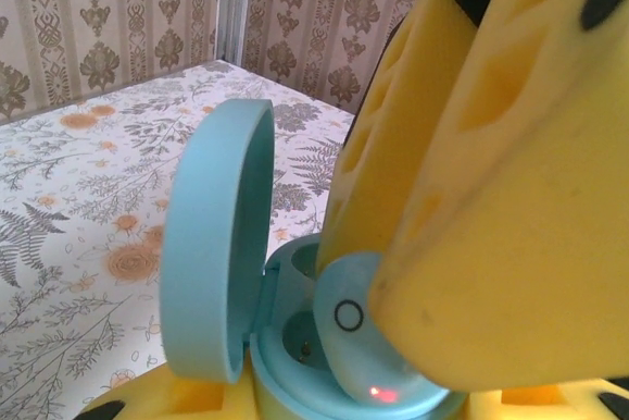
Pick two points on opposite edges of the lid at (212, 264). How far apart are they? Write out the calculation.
True size ≈ 4.2 cm
Opposite edges: (201, 378), (230, 100)
Size in the image = √((230 - 201)² + (378 - 100)²) = 280 px
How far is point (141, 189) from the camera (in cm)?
46.5
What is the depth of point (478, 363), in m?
0.043
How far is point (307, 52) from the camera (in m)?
0.820
